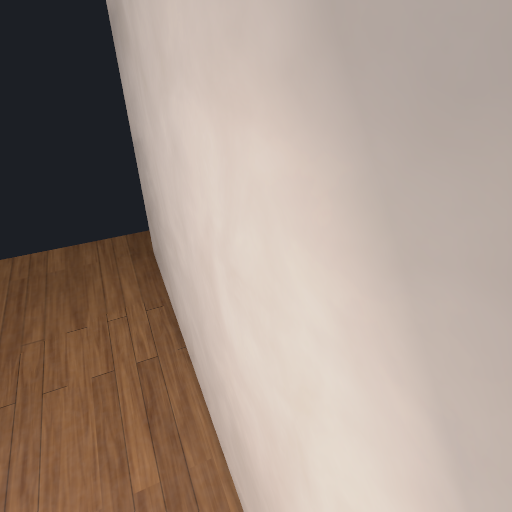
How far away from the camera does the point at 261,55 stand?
1.499ft

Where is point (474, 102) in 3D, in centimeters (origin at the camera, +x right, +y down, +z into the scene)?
(14.2, -10.0, 21.8)

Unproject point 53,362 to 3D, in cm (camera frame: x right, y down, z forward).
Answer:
(-134.4, 70.7, 223.1)

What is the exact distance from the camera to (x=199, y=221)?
1.05 metres

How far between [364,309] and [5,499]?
2158 mm

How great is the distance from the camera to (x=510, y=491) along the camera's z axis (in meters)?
0.26

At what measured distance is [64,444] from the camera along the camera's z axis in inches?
72.50

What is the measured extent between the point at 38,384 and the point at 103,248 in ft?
4.61

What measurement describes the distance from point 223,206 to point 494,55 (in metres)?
0.62

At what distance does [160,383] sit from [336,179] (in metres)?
2.11

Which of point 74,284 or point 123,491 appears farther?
point 74,284

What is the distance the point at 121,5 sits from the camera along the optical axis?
1488 mm

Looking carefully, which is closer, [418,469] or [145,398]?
[418,469]

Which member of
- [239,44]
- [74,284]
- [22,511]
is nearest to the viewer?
[239,44]

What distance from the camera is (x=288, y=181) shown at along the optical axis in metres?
0.47

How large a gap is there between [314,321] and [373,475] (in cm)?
21.1

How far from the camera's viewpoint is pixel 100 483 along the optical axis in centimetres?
170.5

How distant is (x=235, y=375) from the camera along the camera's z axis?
3.564 ft

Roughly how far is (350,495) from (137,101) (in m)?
1.85

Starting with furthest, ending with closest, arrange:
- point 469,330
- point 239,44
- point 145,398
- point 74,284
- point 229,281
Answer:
point 74,284
point 145,398
point 229,281
point 239,44
point 469,330

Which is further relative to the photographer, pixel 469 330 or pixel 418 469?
pixel 418 469

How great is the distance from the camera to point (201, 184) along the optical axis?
0.92 meters

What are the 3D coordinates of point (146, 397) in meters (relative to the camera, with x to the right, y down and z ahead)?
(-0.674, 0.871, 2.069)
